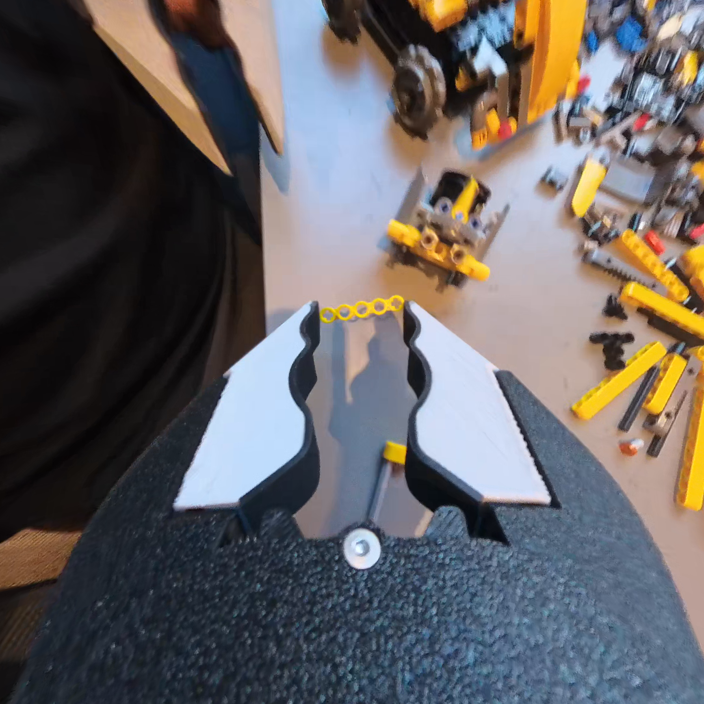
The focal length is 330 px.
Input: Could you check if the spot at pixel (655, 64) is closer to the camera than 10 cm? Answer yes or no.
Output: no
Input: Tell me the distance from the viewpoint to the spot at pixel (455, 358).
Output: approximately 10.0 cm
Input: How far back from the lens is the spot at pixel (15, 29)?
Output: approximately 14.5 cm
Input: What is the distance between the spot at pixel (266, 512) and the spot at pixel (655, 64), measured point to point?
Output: approximately 36.1 cm
